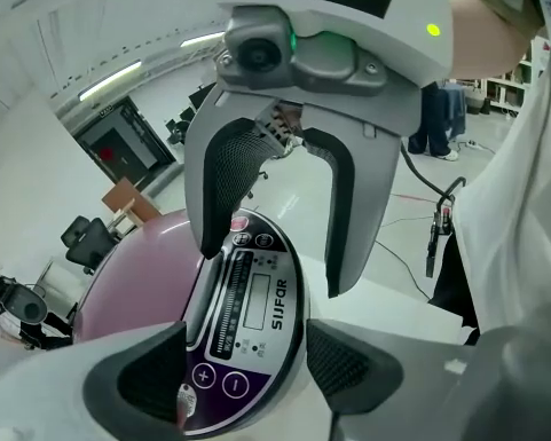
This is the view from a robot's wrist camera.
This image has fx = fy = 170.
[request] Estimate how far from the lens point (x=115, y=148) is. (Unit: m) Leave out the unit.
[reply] 3.263
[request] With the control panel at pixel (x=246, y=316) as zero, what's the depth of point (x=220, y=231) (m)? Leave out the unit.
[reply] 0.027
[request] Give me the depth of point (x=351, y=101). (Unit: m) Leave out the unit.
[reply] 0.090
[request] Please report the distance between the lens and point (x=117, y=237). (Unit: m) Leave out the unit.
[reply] 1.630
